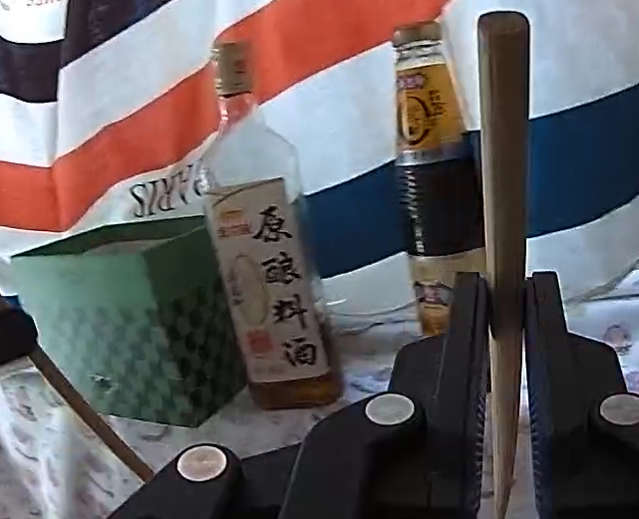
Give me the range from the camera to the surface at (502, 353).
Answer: It's 125 mm away.
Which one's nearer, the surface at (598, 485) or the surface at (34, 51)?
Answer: The surface at (598, 485) sits closer.
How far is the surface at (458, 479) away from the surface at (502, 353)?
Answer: I'd say 54 mm.
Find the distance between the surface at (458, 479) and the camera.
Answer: That's 76 mm.
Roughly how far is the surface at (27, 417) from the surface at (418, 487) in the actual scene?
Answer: Straight line: 613 mm.
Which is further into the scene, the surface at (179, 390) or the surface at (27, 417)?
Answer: The surface at (27, 417) is more distant.
